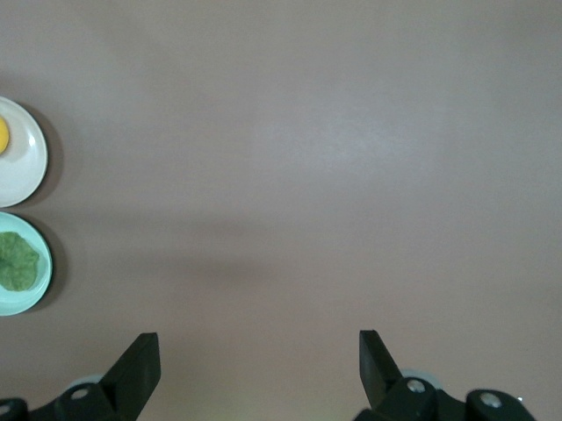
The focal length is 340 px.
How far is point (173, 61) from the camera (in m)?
0.603
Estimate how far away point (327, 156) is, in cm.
61.5
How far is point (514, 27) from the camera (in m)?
0.582
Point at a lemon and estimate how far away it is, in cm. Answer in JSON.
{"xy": [3, 136], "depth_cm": 59.5}
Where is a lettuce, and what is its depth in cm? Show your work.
Location: (15, 262)
Endpoints: (19, 235), (19, 290)
Span in pixels = 290 - 235 = 55 px
Real span ≈ 10.7 cm
Depth = focal length · real span / span in pixels = 340 · 10.7 / 55 = 66.1 cm
